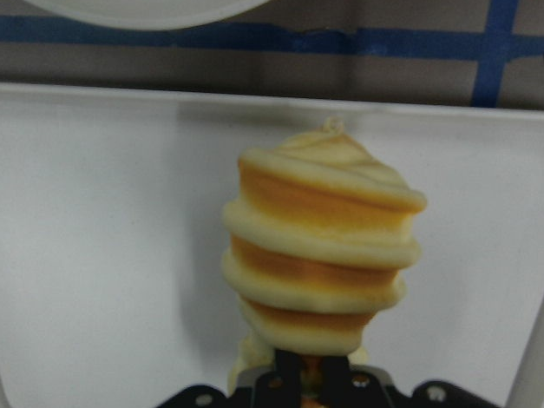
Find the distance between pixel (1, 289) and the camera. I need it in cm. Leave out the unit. 21.3
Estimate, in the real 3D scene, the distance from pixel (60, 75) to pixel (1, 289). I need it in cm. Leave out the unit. 12.1
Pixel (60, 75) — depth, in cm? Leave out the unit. 16.9
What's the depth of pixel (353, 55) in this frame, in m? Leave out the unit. 0.154
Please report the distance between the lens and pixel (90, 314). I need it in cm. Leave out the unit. 21.4
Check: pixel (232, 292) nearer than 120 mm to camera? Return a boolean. false
